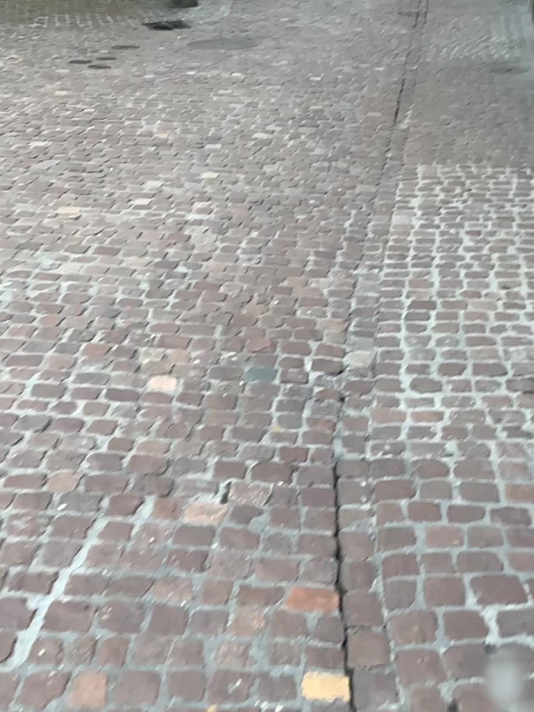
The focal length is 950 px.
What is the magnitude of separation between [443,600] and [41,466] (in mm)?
1159

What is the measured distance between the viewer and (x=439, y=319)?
11.5 ft

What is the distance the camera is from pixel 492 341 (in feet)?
10.9

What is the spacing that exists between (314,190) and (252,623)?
311 centimetres

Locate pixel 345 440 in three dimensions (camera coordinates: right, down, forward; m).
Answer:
(0.23, 0.25, 2.82)

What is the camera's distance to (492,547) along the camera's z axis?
7.64 ft

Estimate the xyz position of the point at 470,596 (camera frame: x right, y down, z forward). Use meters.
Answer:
(0.46, 0.54, 2.18)

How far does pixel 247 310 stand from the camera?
3624 millimetres

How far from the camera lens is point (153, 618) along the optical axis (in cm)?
215

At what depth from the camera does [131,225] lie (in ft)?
14.6

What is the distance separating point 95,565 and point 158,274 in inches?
71.6

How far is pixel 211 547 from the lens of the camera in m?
2.37

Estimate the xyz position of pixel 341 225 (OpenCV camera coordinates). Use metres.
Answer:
(0.35, -0.61, 4.42)

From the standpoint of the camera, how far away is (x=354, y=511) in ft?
8.21

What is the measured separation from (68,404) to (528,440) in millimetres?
1391

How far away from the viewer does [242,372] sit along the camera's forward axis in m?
3.18
